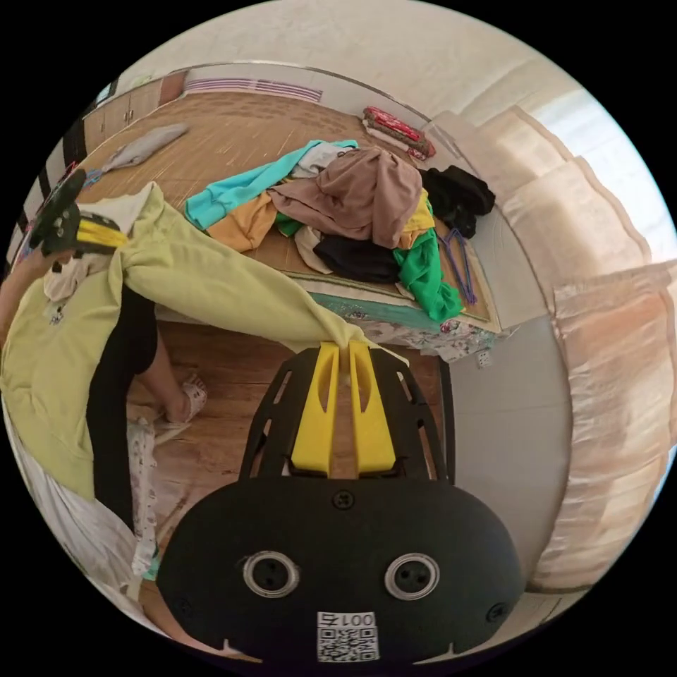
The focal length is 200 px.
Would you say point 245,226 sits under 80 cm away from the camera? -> Yes
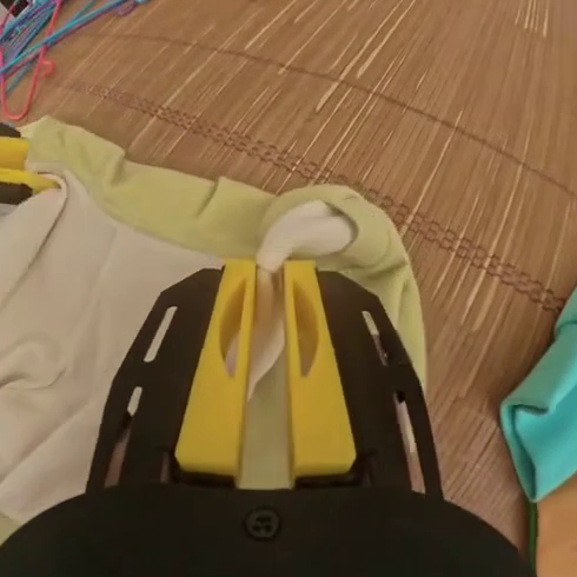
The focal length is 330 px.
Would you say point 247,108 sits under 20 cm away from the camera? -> No
